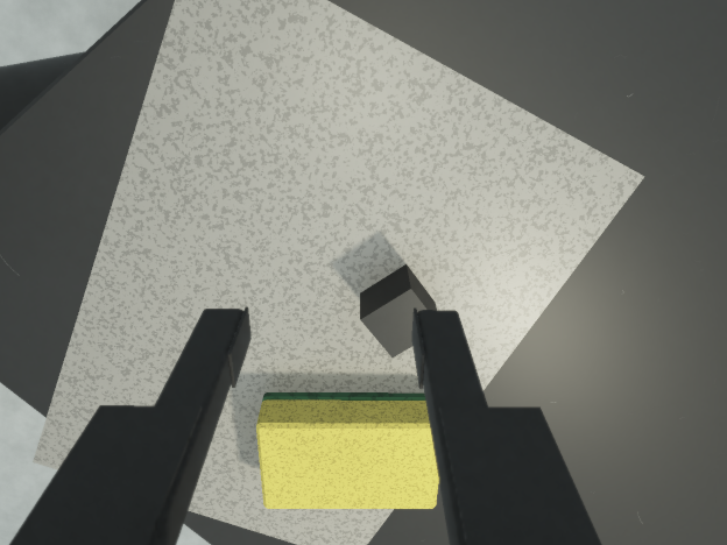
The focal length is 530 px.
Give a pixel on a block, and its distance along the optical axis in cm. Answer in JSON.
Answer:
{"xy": [394, 309], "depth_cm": 26.2}

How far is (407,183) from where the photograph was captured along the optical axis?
0.859 feet

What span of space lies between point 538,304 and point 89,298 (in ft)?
0.803

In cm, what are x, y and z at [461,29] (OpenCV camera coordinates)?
(4.3, -10.5, 23.1)

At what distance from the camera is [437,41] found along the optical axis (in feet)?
0.765

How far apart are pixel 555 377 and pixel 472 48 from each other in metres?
0.193

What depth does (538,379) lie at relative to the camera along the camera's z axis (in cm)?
31.7

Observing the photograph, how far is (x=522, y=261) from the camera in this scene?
28.2cm

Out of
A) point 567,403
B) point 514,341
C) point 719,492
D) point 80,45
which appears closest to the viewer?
point 514,341

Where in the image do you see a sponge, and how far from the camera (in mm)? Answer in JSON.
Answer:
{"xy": [346, 451], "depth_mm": 302}

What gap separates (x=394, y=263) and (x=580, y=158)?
10.5cm

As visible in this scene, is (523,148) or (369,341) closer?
(523,148)

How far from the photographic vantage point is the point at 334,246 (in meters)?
0.276

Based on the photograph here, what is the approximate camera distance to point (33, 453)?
132.8 cm

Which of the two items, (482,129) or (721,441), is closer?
(482,129)

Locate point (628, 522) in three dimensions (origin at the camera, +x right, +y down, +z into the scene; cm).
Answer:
(18.6, 17.6, 37.5)

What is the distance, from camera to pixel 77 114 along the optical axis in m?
0.245

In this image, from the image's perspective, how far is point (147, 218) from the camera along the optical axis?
26.8 centimetres

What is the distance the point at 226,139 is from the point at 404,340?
5.15 inches
